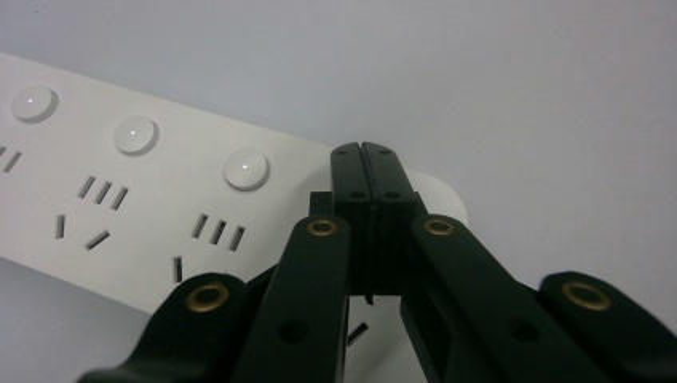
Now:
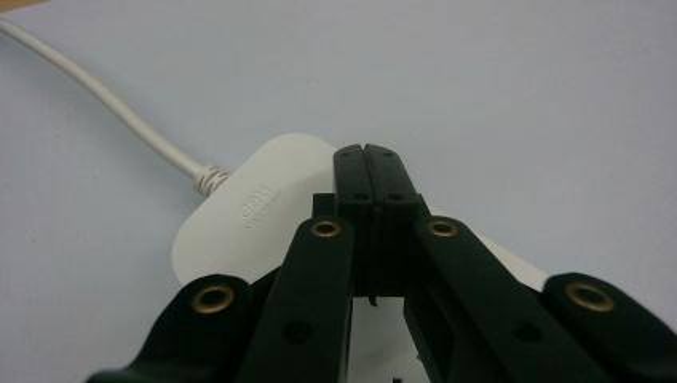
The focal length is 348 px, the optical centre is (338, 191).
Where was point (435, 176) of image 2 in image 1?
[165, 68]
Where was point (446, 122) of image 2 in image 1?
[175, 17]
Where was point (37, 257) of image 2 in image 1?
out of view
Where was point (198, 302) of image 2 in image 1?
on the gripper
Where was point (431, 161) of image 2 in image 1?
[162, 56]
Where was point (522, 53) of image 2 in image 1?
out of view
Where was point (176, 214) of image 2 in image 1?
out of view
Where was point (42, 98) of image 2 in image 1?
out of view
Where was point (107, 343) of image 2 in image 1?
out of view
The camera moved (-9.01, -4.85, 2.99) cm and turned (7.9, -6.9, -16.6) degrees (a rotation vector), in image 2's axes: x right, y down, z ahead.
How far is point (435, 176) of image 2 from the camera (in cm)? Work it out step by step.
In image 1: (165, 68)
Lens distortion: small
With the camera's turn undone = (165, 68) rotated by (-7.9, 6.9, 16.6) degrees = (252, 89)
Disparity in x = 252 - 435 = -183 px
Pixels from centre = 252 - 338 = -86 px
Depth = (focal length · move right - pixels from centre · move ahead) / disparity = (348 · (-9.01) - (-86) · 2.99) / (-183) = (-3135.48 - (-257.14)) / (-183) = -2878.34 / (-183) = 15.7 cm
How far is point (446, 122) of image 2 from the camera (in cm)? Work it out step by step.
In image 1: (175, 17)
Lens distortion: small
With the camera's turn undone = (175, 17) rotated by (-7.9, 6.9, 16.6) degrees = (275, 49)
Disparity in x = 275 - 446 = -171 px
Pixels from centre = 275 - 338 = -63 px
Depth = (focal length · move right - pixels from centre · move ahead) / disparity = (348 · (-9.01) - (-63) · 2.99) / (-171) = (-3135.48 - (-188.37)) / (-171) = -2947.11 / (-171) = 17.2 cm
